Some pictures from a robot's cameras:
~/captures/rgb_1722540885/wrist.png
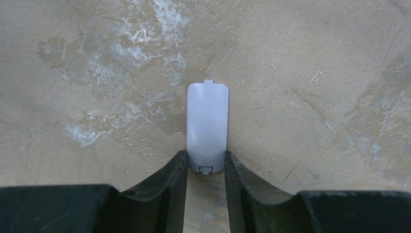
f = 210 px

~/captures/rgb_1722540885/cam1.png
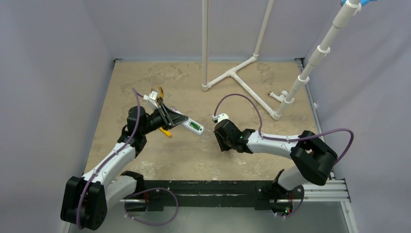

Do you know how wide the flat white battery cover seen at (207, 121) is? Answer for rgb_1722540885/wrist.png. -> approx. 28 millimeters
